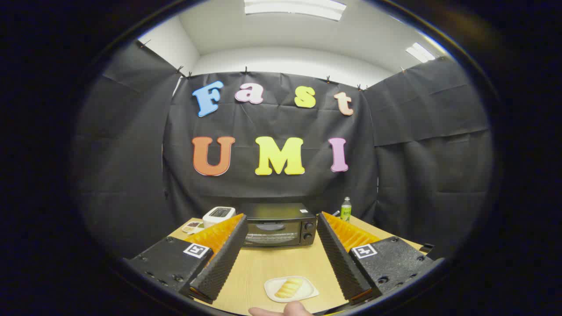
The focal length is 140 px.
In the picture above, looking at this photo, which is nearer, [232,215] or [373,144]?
[232,215]

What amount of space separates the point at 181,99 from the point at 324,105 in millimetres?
1219

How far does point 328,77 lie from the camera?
1.170 metres

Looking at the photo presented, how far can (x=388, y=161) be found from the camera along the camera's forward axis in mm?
974

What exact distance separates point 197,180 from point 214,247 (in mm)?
907

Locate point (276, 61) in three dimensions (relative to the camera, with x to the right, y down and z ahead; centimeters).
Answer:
(-8.5, -116.3, 109.8)

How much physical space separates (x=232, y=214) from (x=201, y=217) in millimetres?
428

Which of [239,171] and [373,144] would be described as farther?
[373,144]

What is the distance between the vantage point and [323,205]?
3.220 feet

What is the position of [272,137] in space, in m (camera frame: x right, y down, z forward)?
(-0.087, -0.184, 0.990)

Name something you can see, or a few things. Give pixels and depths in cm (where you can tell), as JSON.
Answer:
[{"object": "white plate", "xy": [271, 290]}, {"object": "green bottle", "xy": [346, 209], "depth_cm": 71.0}, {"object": "wooden table", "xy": [281, 263], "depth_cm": 39.8}, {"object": "toaster oven", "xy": [277, 224], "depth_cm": 48.5}, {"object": "food", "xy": [289, 287]}]

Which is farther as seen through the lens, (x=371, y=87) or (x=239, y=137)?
(x=371, y=87)

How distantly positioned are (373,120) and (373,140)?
23.8cm

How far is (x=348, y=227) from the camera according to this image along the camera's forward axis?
103 millimetres

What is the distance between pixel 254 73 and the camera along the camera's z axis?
100.7 centimetres

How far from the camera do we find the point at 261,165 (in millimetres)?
933

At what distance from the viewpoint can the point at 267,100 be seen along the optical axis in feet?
3.309

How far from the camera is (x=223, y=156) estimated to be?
34.33 inches
